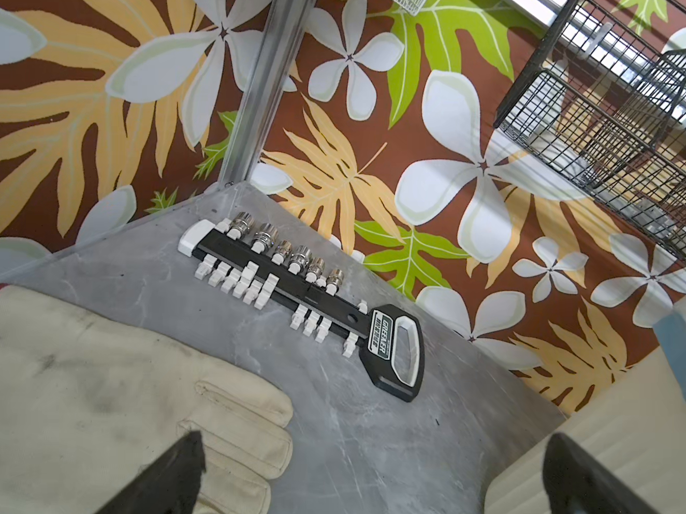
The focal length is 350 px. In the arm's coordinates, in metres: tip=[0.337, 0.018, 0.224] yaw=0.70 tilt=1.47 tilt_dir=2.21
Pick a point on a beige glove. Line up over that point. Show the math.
Beige glove: pixel (47, 397)
Going straight down, the gripper lands: below the image
Gap right in the image ~ -0.129 m
Gap up in the image ~ 0.097 m
Image right, in the arm's axes = (cos(yaw), sin(yaw)) = (cos(0.70), sin(0.70)) = (0.765, 0.644)
Image up, in the arm's axes = (-sin(yaw), cos(yaw)) = (-0.644, 0.765)
Move = gap right * image right + gap up * image up = -0.129 * (0.765, 0.644) + 0.097 * (-0.644, 0.765) = (-0.161, -0.009) m
New position = tip + move = (0.337, 0.018) + (-0.161, -0.009) = (0.176, 0.009) m
Length of the move = sqrt((-0.161)**2 + (-0.009)**2) = 0.161 m
Lined up to begin with (within 0.02 m)? 0.161 >= 0.02, so no
